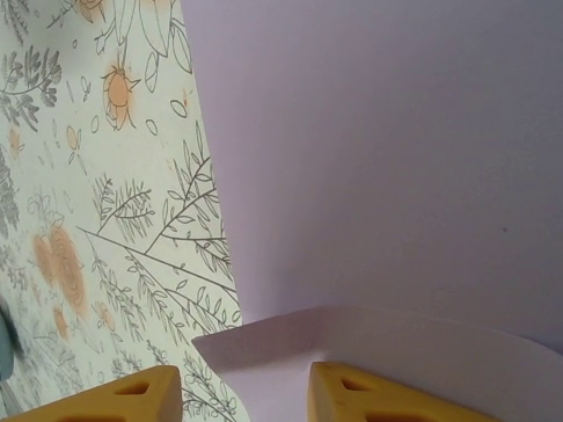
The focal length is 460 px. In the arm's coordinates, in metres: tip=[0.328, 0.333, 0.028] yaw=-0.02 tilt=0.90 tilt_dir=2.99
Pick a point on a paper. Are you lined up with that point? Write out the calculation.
Paper: pixel (503, 376)
Where the gripper would land, going straight down: (269, 375)
Offset right in the image ≈ 0.042 m
Offset up in the image ≈ 0.022 m
Image right, in the arm's axes = (cos(yaw), sin(yaw)) = (cos(-0.02), sin(-0.02)) = (1.000, -0.020)
Image up, in the arm's axes = (-sin(yaw), cos(yaw)) = (0.020, 1.000)
Move = offset right · image right + offset up · image up = 0.042 · (1.000, -0.020) + 0.022 · (0.020, 1.000) = (0.042, 0.021) m
New position = tip + move = (0.328, 0.333) + (0.042, 0.021) = (0.370, 0.354) m
Length of the move = √(0.042² + 0.021²) = 0.047 m
Lined up (within 0.02 m)? 0.047 ≥ 0.02, so no
